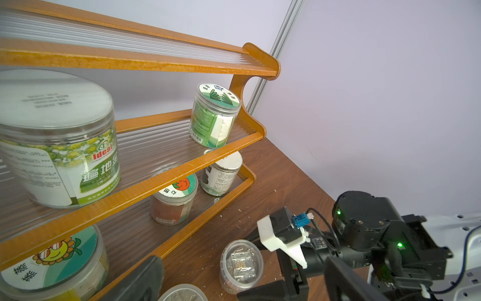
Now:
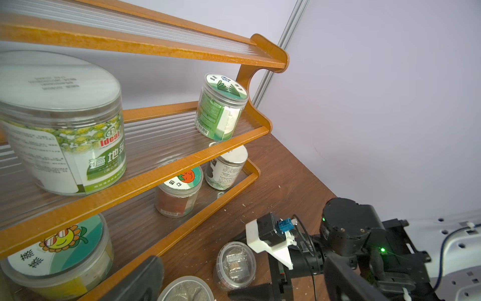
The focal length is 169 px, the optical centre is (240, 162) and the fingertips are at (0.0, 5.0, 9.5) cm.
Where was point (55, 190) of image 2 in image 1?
[49, 203]
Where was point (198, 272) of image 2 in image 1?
[194, 279]
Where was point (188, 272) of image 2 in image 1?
[184, 280]
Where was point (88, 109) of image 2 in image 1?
[80, 125]
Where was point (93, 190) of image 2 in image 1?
[87, 201]
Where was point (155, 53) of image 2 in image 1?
[146, 68]
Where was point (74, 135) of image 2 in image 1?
[66, 150]
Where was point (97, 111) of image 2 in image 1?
[89, 126]
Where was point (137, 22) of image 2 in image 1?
[128, 37]
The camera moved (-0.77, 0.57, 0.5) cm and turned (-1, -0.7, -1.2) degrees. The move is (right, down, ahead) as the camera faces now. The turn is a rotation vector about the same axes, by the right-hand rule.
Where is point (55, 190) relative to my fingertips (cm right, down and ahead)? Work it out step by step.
Match in image 1: (49, 203)
Lens distortion: small
With the camera's turn undone = (49, 203) rotated by (1, 0.7, 1.2) degrees = (54, 195)
Parallax in y = 195 - 190 = 5 px, too small to triangulate
Estimated depth ≈ 16.7 cm
Right of the camera ≈ -18.4 cm
Down from the camera ≈ 2.4 cm
Offset = (right, down, depth) - fingertips = (-18.4, 2.4, 16.7) - (0.0, 5.0, 9.5) = (-18.4, -2.6, 7.2) cm
Would closing now pinch that exact spot? no
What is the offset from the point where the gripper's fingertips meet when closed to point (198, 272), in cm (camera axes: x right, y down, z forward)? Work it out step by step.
Match in image 1: (194, 279)
Lens distortion: small
With the camera's turn undone = (194, 279) rotated by (1, 0.7, 1.2) degrees = (194, 273)
Parallax in x = 194 - 198 = -4 px, too small to triangulate
Estimated depth ≈ 31.2 cm
Right of the camera ≈ -7.9 cm
Down from the camera ≈ 18.8 cm
Offset = (right, down, depth) - fingertips = (-7.9, 18.8, 31.2) - (0.0, 5.0, 9.5) = (-7.9, 13.8, 21.7) cm
Would closing now pinch that exact spot? no
